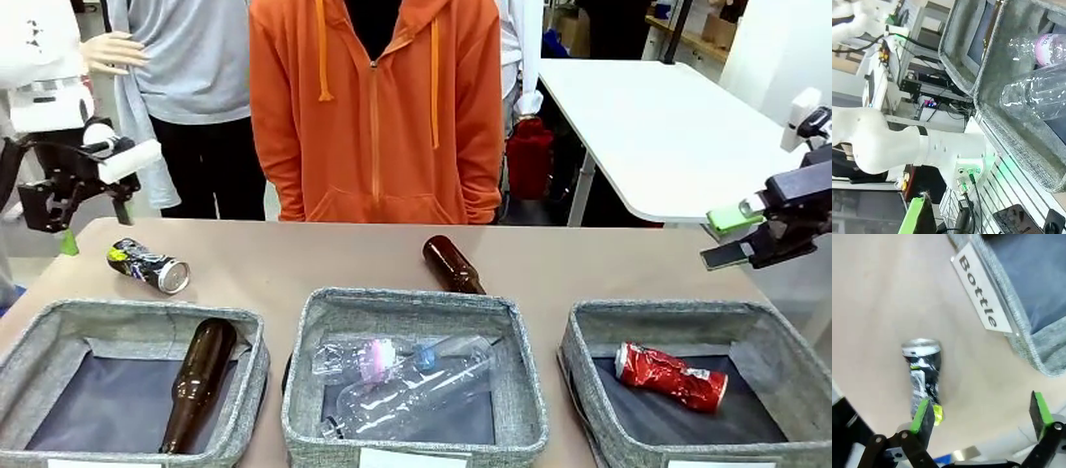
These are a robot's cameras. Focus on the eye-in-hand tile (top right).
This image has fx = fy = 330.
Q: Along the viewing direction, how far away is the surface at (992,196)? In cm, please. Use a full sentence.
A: Along the camera's viewing axis, the surface at (992,196) is 92.9 cm out.
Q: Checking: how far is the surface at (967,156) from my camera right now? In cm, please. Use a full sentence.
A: From the lens, the surface at (967,156) is about 98.2 cm away.
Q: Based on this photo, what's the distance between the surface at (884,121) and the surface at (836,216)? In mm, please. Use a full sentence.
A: The straight-line distance between the surface at (884,121) and the surface at (836,216) is 2904 mm.
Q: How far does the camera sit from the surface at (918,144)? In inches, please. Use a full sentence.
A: Relative to the camera, the surface at (918,144) sits at a depth of 38.5 in.
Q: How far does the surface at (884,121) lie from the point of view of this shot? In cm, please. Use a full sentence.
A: From the lens, the surface at (884,121) is about 94.2 cm away.
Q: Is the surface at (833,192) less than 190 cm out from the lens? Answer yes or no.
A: No.
